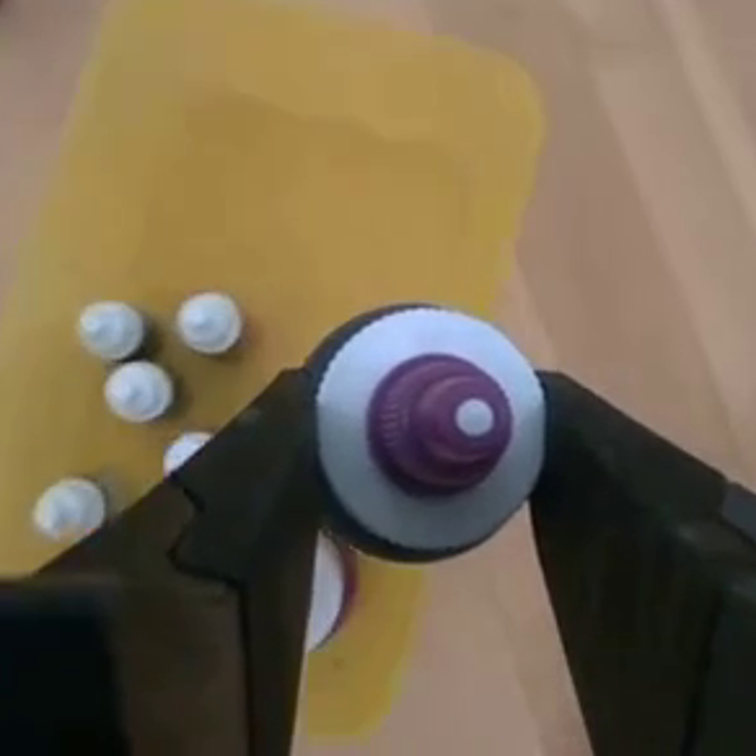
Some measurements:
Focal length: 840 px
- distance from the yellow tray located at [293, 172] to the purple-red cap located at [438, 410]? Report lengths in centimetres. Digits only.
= 21.4
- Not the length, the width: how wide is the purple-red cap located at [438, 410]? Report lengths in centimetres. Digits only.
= 1.5
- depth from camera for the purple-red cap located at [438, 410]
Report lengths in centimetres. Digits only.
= 8.4
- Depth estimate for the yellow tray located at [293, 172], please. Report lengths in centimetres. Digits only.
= 29.0
